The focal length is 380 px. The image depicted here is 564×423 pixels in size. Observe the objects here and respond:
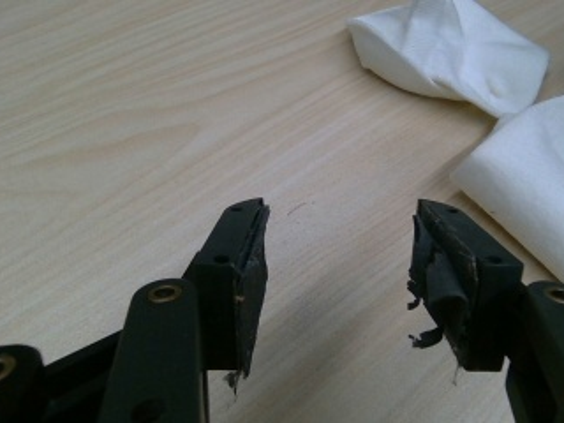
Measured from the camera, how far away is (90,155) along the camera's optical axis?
161 millimetres

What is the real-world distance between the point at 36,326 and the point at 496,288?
0.431 feet

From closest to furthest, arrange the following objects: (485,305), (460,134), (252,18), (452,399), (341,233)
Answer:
(485,305)
(452,399)
(341,233)
(460,134)
(252,18)

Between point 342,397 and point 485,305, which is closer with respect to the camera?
point 485,305

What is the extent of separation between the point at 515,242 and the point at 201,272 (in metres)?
0.13

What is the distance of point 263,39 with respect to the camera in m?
0.21

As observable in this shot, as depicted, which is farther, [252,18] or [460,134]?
[252,18]

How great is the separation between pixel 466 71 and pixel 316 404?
0.17m

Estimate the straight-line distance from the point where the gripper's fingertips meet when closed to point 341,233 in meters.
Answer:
0.03

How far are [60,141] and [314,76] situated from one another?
0.389ft

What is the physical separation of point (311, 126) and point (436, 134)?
2.32 inches

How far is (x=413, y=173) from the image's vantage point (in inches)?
6.37

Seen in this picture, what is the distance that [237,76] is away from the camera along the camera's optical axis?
191mm

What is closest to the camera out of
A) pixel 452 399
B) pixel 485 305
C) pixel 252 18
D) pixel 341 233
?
pixel 485 305

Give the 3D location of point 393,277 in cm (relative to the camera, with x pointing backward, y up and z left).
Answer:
(-13.6, -2.4, -4.1)

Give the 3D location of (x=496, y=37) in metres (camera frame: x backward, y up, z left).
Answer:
(-0.196, 0.093, -0.114)

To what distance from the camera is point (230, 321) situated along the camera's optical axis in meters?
0.08

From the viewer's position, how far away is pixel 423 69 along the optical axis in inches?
6.77

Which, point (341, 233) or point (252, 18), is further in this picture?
point (252, 18)

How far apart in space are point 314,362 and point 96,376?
0.227ft

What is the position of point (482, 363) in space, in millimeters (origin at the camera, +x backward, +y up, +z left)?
(-71, -30, -39)

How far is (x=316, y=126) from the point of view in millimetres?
175

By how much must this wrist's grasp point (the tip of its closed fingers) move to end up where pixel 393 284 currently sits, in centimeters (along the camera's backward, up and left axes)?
(-2.2, -1.9, -2.3)

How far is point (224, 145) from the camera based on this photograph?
0.547 ft

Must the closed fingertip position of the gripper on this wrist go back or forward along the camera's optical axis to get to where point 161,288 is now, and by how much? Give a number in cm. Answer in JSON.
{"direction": "back", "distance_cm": 4.0}

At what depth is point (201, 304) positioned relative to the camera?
0.08 meters

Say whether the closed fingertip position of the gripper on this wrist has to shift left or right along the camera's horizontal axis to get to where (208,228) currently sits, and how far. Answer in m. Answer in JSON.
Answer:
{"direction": "left", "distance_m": 0.045}
